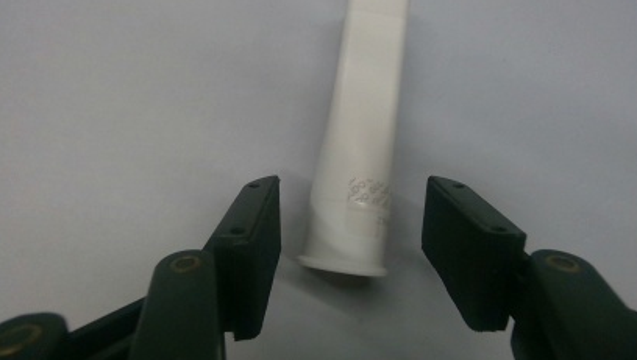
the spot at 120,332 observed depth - 2.3 inches
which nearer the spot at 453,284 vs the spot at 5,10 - the spot at 453,284
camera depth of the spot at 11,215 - 4.3 inches
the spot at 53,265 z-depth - 4.3 inches
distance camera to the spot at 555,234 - 4.5 inches
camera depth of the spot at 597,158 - 4.6 inches
